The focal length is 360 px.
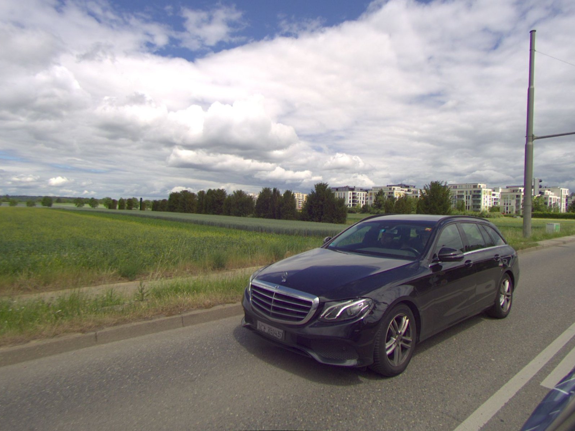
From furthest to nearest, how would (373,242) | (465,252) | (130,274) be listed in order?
(130,274)
(373,242)
(465,252)

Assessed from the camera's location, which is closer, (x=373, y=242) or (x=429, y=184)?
(x=373, y=242)

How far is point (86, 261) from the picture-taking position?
11164 millimetres

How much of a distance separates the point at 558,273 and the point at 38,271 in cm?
1370

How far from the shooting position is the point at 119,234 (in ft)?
63.4

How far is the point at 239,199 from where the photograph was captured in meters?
63.7

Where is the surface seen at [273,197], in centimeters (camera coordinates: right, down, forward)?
(-230, -285, 5673)

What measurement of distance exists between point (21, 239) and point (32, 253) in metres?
4.15

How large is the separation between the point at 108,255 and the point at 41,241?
414cm

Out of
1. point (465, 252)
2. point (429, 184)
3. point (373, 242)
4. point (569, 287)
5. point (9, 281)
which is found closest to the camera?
point (465, 252)

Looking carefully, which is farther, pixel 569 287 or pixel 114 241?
pixel 114 241

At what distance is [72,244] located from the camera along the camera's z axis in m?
14.3

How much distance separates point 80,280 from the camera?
34.0 ft

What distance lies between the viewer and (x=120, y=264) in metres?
11.2

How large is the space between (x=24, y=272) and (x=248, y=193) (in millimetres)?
56080

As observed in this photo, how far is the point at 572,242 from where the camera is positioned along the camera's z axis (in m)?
18.5

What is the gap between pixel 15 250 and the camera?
12.4 m

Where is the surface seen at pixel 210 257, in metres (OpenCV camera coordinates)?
(-2.90, 1.52, 13.28)

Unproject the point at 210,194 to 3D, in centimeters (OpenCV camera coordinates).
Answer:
(-1610, -431, 7353)

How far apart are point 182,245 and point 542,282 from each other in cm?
1191

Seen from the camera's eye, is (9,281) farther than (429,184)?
No

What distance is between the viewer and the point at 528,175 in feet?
62.8

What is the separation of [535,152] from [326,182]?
99.0 feet
